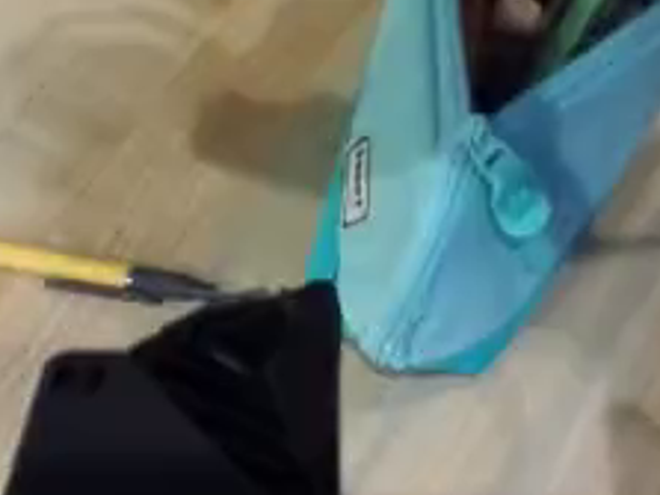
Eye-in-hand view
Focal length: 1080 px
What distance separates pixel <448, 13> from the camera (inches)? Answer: Depth: 13.5 inches.
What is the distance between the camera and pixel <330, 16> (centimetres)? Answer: 45.2 centimetres from the camera.
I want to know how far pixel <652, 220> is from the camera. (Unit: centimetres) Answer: I'd estimate 42.8 centimetres.
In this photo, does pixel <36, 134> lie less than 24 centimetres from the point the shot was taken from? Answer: no
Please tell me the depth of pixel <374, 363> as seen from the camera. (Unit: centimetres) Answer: That's 37.3 centimetres.
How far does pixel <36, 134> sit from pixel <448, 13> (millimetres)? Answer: My estimate is 182 millimetres.
